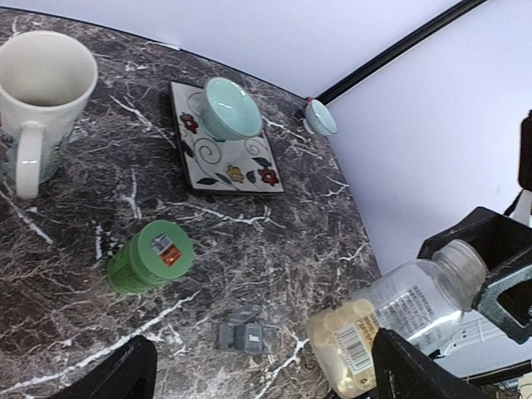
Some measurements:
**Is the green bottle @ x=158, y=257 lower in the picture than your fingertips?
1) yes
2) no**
2) no

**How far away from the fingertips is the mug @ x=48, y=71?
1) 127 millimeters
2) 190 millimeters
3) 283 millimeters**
3) 283 millimeters

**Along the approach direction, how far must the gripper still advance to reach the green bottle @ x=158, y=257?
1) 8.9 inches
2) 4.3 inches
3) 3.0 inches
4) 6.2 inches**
2) 4.3 inches

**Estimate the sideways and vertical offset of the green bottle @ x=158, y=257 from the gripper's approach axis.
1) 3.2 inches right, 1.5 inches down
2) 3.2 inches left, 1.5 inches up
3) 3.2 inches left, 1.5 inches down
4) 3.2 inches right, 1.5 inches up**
3) 3.2 inches left, 1.5 inches down

